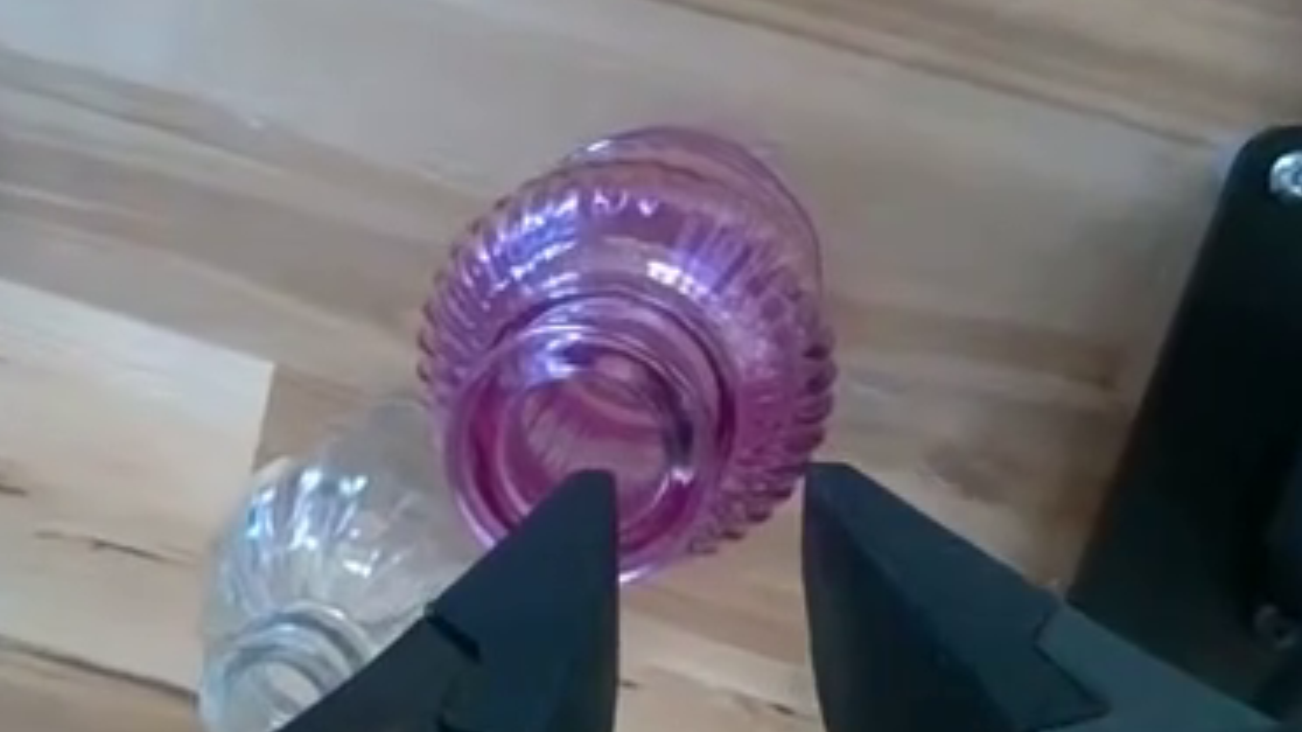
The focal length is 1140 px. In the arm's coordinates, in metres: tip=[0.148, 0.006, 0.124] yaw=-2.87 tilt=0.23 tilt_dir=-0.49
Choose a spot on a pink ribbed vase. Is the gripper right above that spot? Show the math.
Pink ribbed vase: pixel (624, 344)
Where the gripper would land: (731, 454)
Offset right in the picture ≈ -0.013 m
Offset up in the picture ≈ 0.010 m
Picture right, in the arm's axes = (cos(yaw), sin(yaw)) = (cos(-2.87), sin(-2.87)) = (-0.963, -0.268)
Picture up, in the arm's axes = (-sin(yaw), cos(yaw)) = (0.268, -0.963)
Move = offset right * picture right + offset up * picture up = -0.013 * (-0.963, -0.268) + 0.010 * (0.268, -0.963) = (0.015, -0.006) m
Target = tip + move = (0.148, 0.006) + (0.015, -0.006) = (0.163, 0.000) m
Length of the move = sqrt(0.015^2 + (-0.006)^2) = 0.016 m
Lined up (within 0.02 m)? 0.016 < 0.02, so yes
